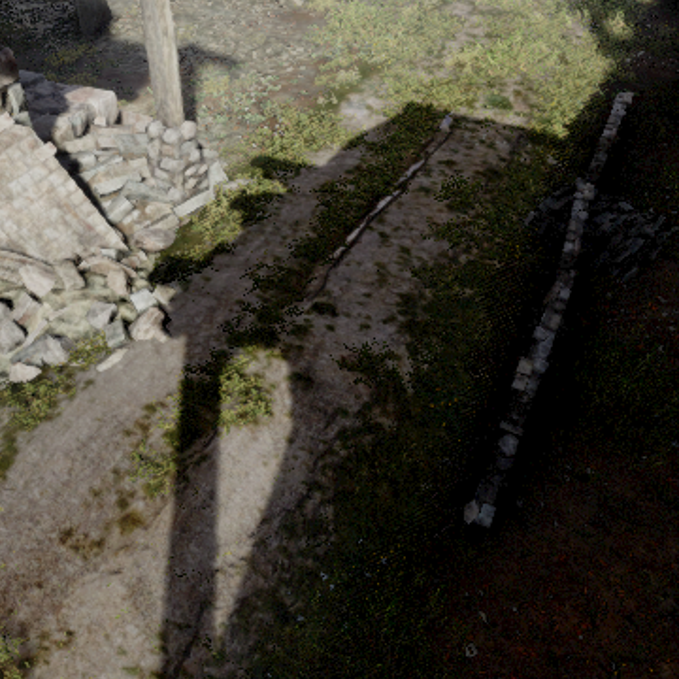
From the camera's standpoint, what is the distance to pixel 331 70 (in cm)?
1305

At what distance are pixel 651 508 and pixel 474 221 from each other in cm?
472

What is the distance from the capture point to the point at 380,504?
6.05m

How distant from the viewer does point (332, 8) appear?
46.2 ft

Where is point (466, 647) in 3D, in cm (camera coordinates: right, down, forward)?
(109, 266, 522)

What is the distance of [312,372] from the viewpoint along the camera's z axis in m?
7.13

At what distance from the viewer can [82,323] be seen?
7.49 metres

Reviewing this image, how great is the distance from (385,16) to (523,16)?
3419mm

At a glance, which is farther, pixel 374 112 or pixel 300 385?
pixel 374 112

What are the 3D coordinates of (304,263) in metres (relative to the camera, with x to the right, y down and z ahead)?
(-0.50, -1.08, 8.55)

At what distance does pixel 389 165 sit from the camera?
10.3m

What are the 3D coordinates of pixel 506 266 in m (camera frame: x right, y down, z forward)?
(2.37, -1.03, 8.64)

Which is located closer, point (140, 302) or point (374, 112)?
point (140, 302)

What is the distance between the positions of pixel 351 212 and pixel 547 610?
20.2 feet

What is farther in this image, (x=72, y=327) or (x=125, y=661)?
(x=72, y=327)

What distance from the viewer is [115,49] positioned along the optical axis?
1384cm

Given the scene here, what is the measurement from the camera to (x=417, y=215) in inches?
367

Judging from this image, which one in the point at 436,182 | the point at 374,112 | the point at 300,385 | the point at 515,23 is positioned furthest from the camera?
the point at 515,23

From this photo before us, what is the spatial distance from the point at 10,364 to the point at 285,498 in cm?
389

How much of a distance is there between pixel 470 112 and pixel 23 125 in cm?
780

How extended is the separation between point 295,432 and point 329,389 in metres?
0.70

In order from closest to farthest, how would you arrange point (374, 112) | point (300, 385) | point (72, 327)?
point (300, 385) → point (72, 327) → point (374, 112)

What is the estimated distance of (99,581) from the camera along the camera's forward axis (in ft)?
17.8
